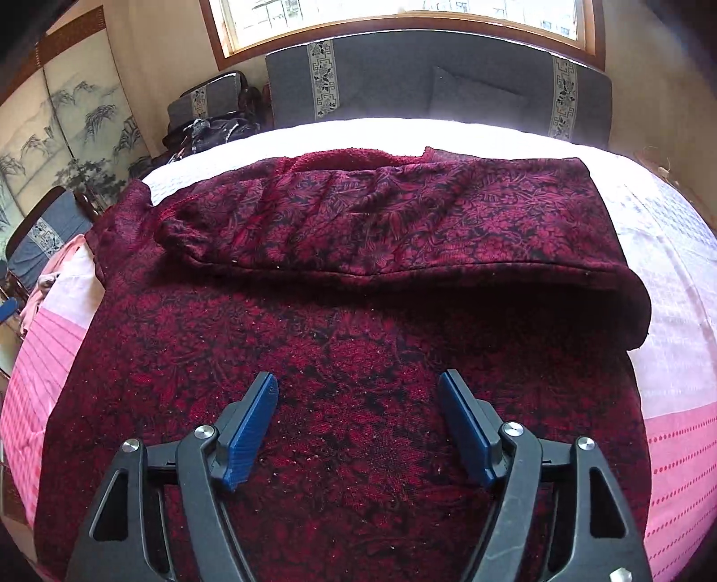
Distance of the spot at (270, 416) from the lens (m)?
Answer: about 0.101m
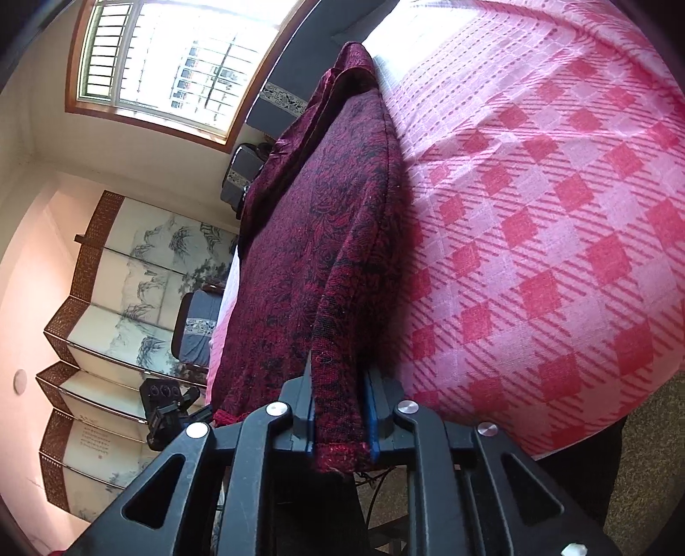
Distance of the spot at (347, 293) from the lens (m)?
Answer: about 0.102m
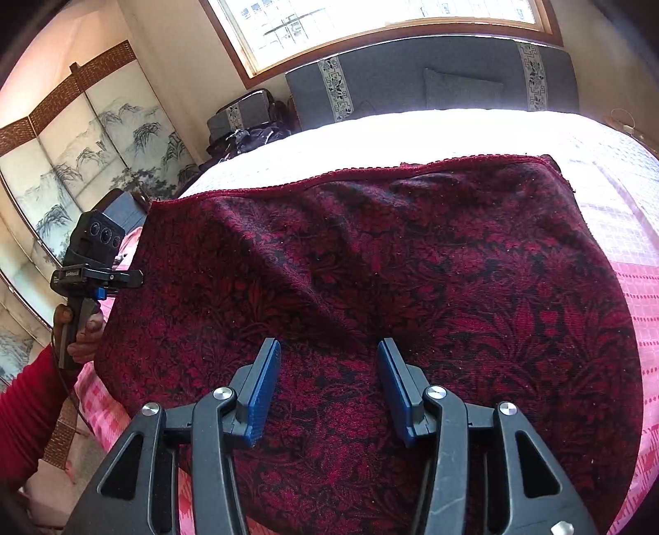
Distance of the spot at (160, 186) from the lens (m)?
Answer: about 1.571m
